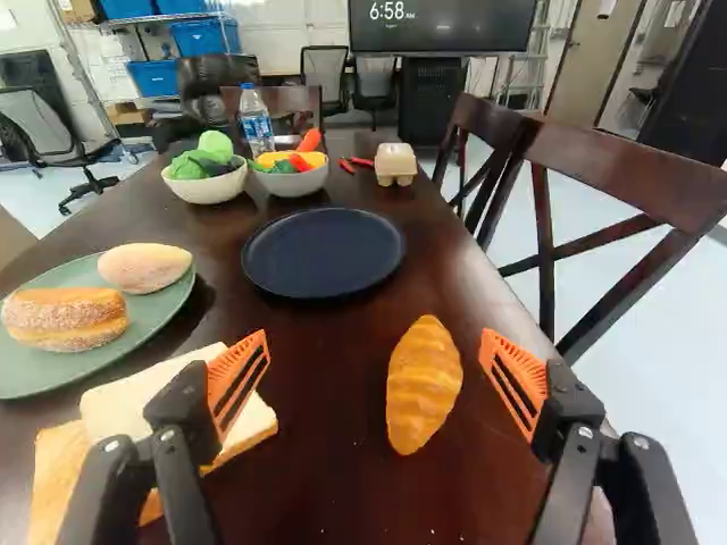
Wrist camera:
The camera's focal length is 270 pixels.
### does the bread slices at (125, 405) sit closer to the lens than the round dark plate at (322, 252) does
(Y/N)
Y

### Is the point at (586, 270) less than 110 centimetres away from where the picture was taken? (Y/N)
N

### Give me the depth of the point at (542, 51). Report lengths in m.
3.423 metres

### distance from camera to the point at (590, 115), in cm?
409.9 centimetres

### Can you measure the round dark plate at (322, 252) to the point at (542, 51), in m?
4.812 metres

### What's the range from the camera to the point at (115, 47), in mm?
2338 millimetres

